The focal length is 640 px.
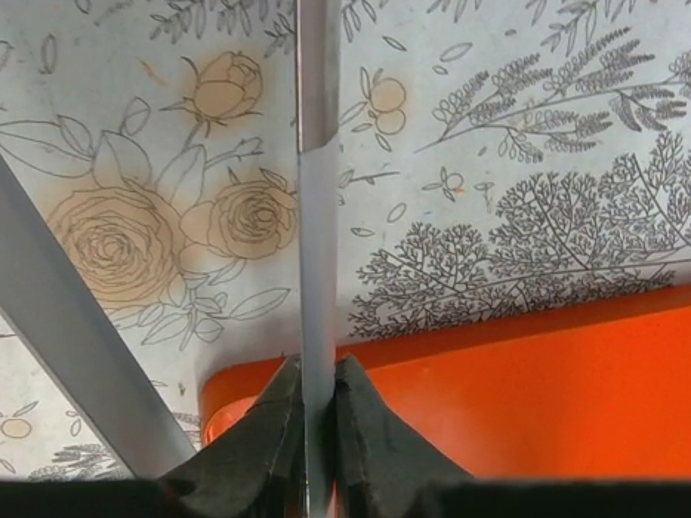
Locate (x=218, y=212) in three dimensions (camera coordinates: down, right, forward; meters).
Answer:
(-0.013, -0.037, 0.186)

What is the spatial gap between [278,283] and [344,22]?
0.081 metres

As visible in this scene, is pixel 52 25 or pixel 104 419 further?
pixel 52 25

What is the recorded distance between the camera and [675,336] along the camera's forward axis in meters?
0.265

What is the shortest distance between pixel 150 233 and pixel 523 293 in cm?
13.3

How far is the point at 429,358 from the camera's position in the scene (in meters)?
0.222

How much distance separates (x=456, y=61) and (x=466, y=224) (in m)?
0.054

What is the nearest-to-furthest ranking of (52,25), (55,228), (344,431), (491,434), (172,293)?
1. (344,431)
2. (52,25)
3. (55,228)
4. (172,293)
5. (491,434)

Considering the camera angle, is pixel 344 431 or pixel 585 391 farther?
pixel 585 391

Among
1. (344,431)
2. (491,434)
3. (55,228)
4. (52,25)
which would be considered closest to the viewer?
(344,431)

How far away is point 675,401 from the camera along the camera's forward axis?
0.293 meters

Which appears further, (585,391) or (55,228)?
(585,391)

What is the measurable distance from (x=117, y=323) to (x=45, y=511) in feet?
0.570

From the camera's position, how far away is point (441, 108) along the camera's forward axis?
18.8cm

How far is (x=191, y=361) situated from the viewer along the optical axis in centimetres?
21.2

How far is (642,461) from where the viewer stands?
314 millimetres

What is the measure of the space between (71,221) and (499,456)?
0.203m

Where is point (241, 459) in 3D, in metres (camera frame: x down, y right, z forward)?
(0.027, -0.014, 0.084)

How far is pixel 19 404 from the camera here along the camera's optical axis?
20.3cm

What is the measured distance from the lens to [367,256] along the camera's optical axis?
208 mm

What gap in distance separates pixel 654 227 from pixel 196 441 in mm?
184

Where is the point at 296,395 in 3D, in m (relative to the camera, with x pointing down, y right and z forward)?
(0.025, -0.009, 0.114)

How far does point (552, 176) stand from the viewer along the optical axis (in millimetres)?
211
